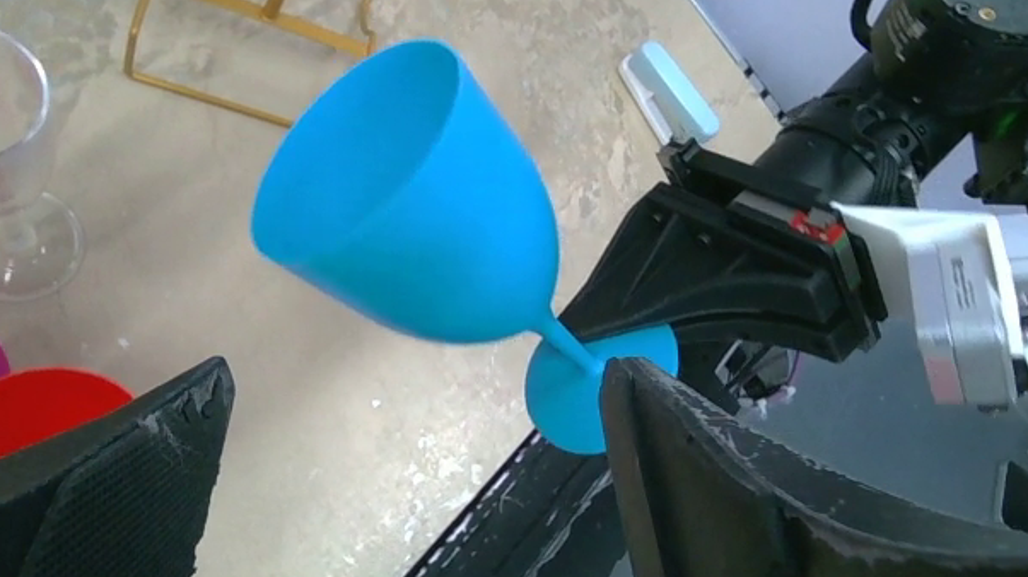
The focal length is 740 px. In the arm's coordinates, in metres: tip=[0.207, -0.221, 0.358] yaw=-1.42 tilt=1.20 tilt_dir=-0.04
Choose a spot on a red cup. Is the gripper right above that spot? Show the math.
Red cup: at (35, 403)
Going straight down, the gripper lands at: (209, 452)
Offset right in the image ≈ -0.085 m
Offset up in the image ≈ 0.010 m
Image right, in the arm's axes = (cos(yaw), sin(yaw)) = (cos(-1.42), sin(-1.42)) = (0.150, -0.989)
Image up, in the arm's axes = (-sin(yaw), cos(yaw)) = (0.989, 0.150)
Move = offset right · image right + offset up · image up = -0.085 · (0.150, -0.989) + 0.010 · (0.989, 0.150) = (-0.003, 0.086) m
Goal = tip + move = (0.207, -0.221) + (-0.003, 0.086) = (0.204, -0.135) m
Length of the move = √((-0.003)² + 0.086²) = 0.086 m
Lined up (within 0.02 m)? 0.086 ≥ 0.02, so no
